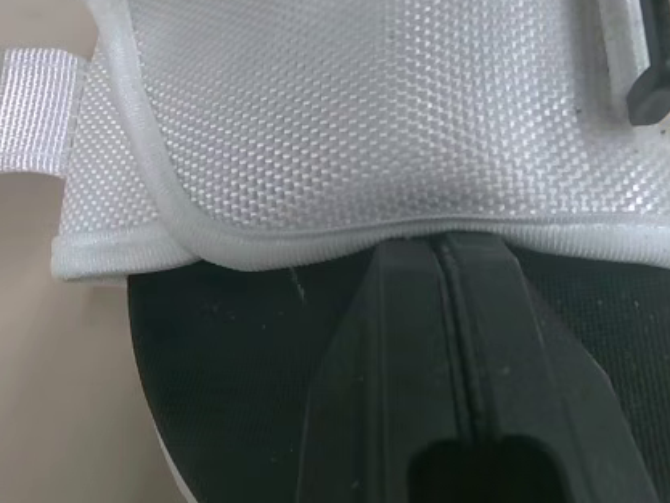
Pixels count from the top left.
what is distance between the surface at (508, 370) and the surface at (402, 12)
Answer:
62 mm
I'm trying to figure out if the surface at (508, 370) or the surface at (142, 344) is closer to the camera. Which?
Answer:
the surface at (508, 370)
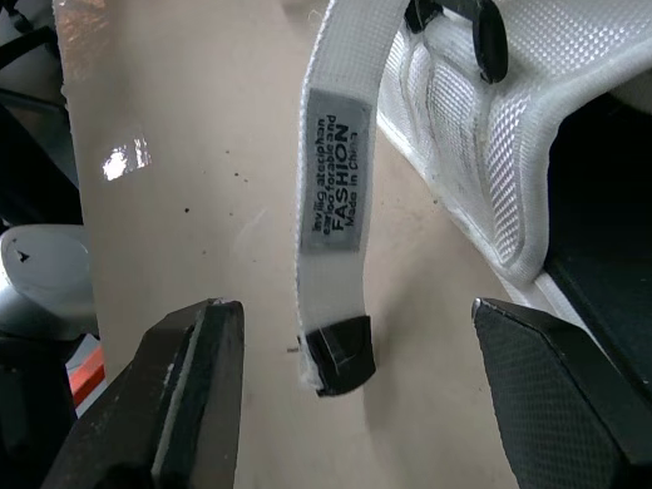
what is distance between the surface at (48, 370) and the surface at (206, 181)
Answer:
181 mm
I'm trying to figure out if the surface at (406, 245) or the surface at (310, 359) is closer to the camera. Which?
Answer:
the surface at (310, 359)
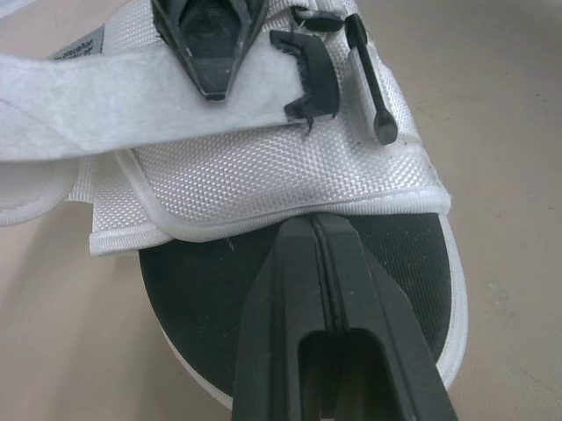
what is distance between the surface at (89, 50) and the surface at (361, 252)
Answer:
120 mm
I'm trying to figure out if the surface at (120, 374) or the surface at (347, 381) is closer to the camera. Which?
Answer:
the surface at (347, 381)
